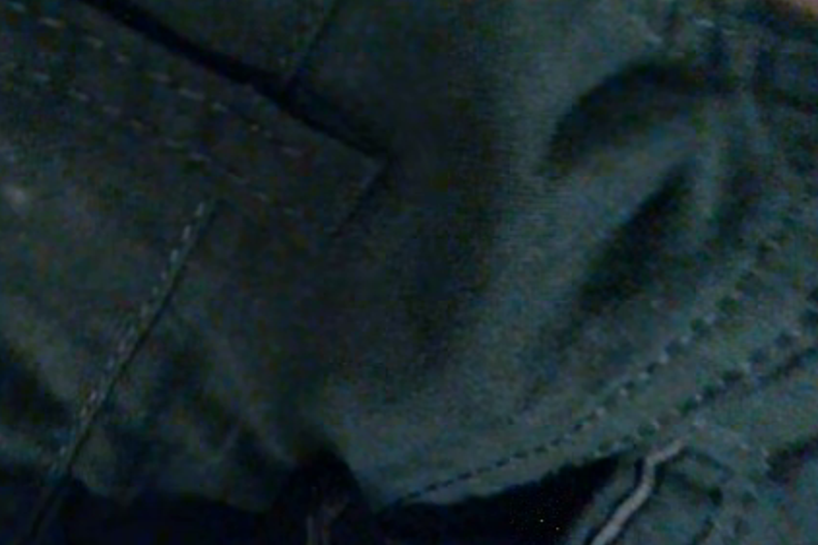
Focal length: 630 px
Next target the navy garment at x=359, y=295: what gripper-frame move gets the fingertips there? Answer: 0.6 cm to the right; 2.7 cm up; 1.6 cm forward
